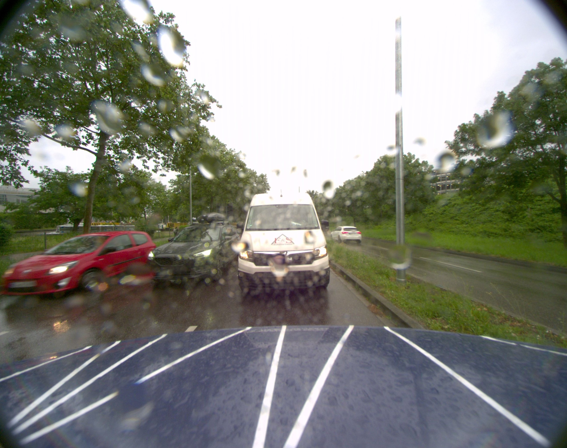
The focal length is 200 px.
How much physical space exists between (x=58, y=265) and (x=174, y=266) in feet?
9.07

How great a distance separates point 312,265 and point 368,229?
36.4 m

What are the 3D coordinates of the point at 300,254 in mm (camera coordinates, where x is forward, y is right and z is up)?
(3864, 308, -540)

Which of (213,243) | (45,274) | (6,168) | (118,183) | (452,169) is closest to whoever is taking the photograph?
(45,274)

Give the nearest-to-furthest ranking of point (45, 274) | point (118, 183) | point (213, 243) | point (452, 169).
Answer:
point (45, 274), point (213, 243), point (452, 169), point (118, 183)

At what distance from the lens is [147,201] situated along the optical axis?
46.9 ft

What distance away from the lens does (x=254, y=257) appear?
385 centimetres

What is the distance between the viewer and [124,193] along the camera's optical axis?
11.6m

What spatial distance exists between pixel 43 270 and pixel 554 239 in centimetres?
2331

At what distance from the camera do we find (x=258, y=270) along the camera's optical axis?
3.88m

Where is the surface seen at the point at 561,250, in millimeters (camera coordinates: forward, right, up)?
(10142, 14126, -1236)

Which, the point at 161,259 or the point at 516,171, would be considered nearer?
the point at 161,259

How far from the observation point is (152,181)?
43.6m

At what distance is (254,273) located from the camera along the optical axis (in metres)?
3.78

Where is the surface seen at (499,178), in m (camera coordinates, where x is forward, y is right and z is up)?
(9.30, 10.04, 2.24)

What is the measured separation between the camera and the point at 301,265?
3.81m

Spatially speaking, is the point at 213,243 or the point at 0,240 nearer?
the point at 213,243

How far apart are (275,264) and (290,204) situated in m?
2.11

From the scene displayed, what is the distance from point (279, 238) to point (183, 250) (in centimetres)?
288

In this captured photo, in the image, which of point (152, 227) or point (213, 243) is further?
point (152, 227)

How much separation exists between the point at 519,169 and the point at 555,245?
6825 mm

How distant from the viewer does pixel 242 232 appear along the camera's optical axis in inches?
186

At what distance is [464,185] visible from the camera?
42.7ft
